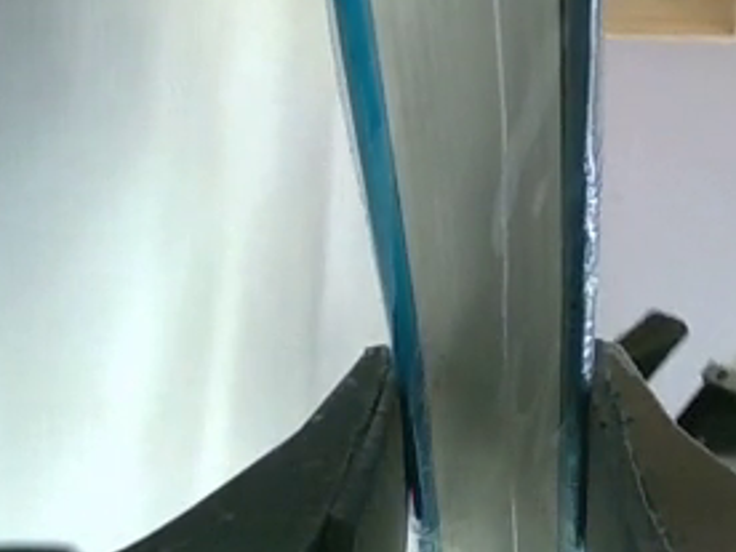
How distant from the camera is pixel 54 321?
0.272m

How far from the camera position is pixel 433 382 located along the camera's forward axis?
12.6cm

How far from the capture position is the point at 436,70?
0.099 m

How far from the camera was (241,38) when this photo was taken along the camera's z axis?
0.377m

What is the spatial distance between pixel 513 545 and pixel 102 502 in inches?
7.44

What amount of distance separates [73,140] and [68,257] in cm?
3.0

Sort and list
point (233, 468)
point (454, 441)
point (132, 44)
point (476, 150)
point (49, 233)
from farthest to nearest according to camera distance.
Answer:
point (233, 468) > point (132, 44) > point (49, 233) > point (454, 441) > point (476, 150)

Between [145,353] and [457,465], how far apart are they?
20.4 centimetres

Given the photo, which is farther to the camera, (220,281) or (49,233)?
(220,281)

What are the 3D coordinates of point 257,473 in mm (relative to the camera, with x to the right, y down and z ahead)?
(-10, 18, 98)

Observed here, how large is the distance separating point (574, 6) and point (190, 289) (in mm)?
270

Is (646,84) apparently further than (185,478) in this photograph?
Yes

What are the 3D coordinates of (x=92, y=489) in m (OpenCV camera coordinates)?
(-0.075, 0.058, 0.297)

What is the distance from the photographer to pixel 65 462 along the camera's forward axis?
0.283m

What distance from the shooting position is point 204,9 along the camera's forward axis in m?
0.345

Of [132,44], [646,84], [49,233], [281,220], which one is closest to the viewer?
[49,233]

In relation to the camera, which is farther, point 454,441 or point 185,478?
point 185,478

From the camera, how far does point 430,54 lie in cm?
9.8

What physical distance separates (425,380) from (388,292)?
14mm

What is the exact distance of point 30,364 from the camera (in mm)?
264

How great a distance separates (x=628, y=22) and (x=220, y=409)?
0.481 metres

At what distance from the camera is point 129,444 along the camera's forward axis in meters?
0.318

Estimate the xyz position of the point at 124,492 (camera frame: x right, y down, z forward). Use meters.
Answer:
(-0.070, 0.063, 0.316)
